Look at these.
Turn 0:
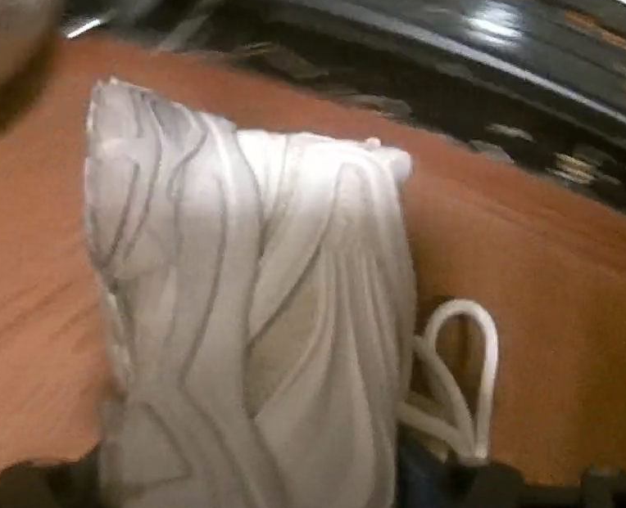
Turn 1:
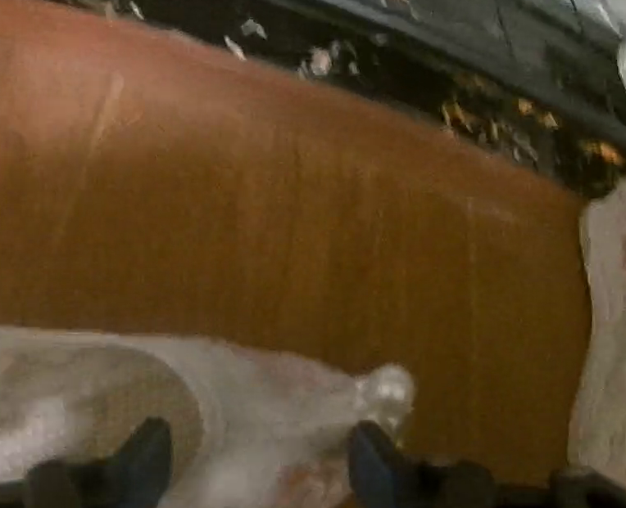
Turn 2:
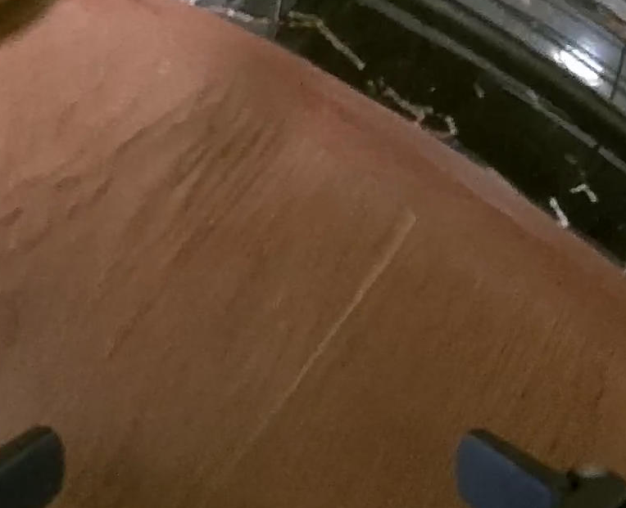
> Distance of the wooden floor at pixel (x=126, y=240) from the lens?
About 8 in from the camera.
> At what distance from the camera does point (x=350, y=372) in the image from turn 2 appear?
Somewhere near 7 in.
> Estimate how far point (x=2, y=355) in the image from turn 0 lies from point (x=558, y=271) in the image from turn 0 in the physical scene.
I'd say 10 in.
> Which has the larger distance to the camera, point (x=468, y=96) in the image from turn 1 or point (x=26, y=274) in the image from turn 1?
Farther: point (x=468, y=96) in the image from turn 1
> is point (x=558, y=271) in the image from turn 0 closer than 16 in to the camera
yes
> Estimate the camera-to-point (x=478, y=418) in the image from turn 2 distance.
Close to 7 in.
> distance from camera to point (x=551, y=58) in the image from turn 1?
The depth is 18 in.
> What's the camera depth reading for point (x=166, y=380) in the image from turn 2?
It's 7 in away.
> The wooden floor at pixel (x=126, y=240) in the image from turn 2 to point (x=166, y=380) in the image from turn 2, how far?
Around 2 in.
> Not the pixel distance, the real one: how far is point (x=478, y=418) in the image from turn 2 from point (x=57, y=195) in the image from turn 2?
Roughly 6 in in a straight line.
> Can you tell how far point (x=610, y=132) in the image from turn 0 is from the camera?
11 in from the camera.
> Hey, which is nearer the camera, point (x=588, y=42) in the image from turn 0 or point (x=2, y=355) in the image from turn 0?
Point (x=2, y=355) in the image from turn 0, I think.
